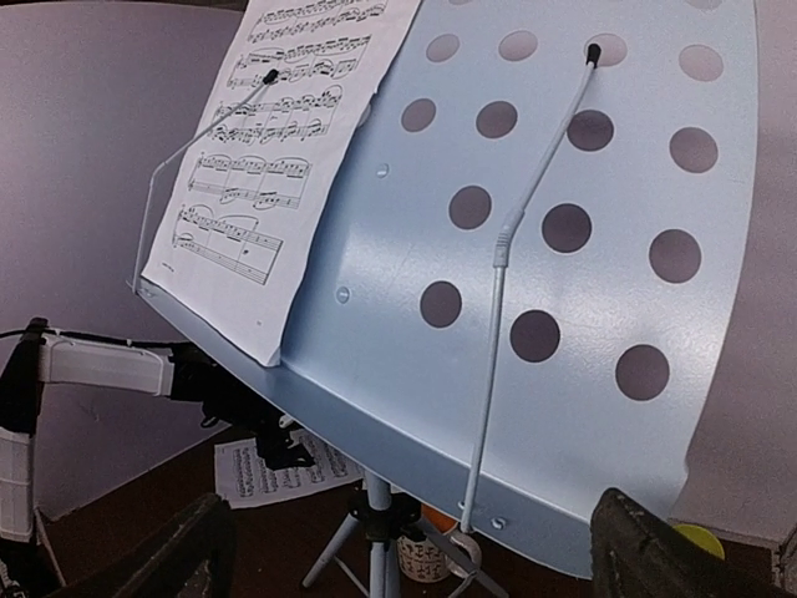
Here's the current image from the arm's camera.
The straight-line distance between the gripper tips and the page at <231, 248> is 8.4 inches.
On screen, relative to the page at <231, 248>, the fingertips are lower.
